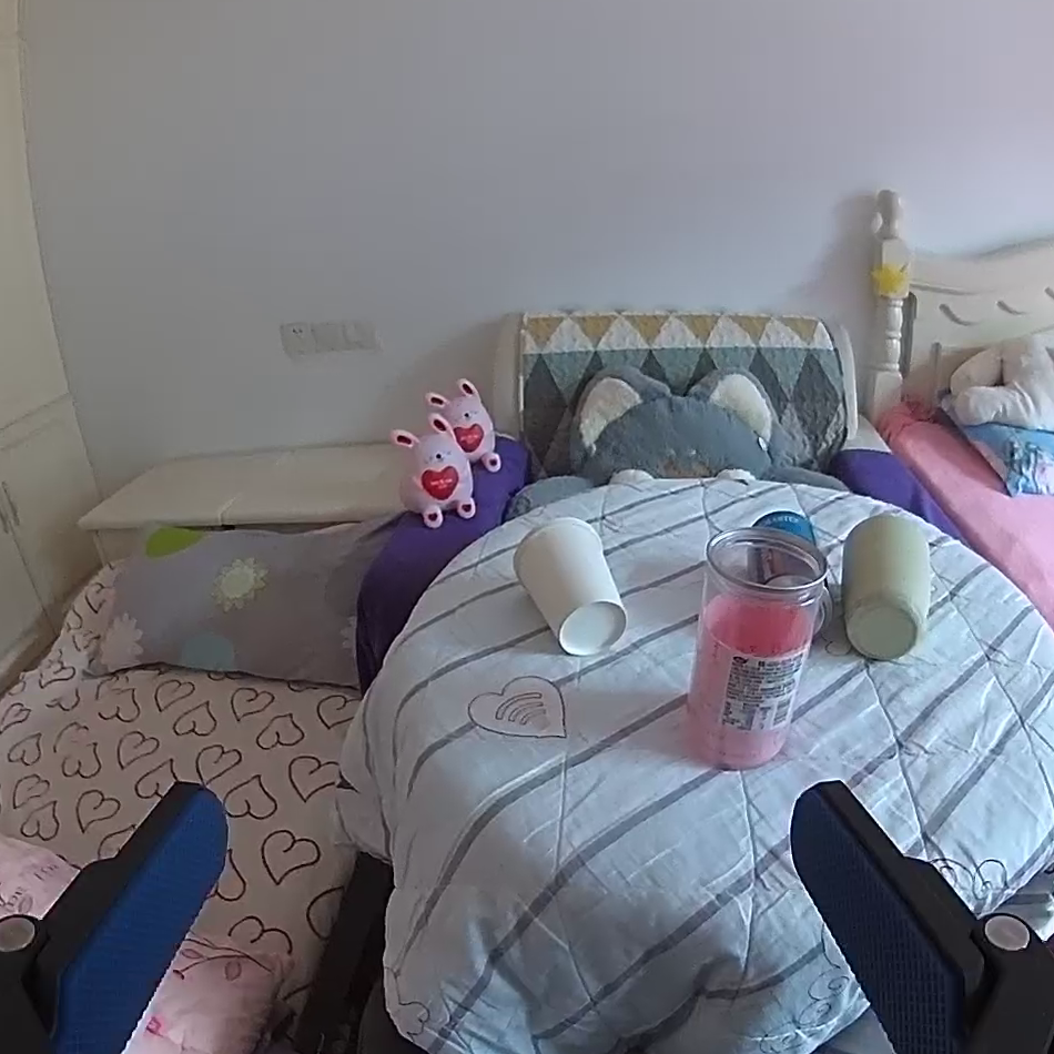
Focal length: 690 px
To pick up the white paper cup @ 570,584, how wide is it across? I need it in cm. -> About 6.1 cm
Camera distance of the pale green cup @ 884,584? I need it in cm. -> About 44.1 cm
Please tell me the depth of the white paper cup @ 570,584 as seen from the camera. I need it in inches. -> About 19.4 in
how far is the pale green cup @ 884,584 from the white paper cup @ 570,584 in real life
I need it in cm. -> About 23.3 cm
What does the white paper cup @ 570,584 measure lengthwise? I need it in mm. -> About 108 mm
